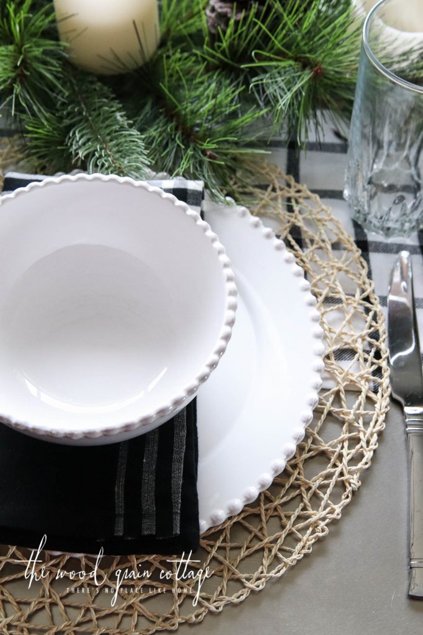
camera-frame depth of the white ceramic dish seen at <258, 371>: 0.698 m.
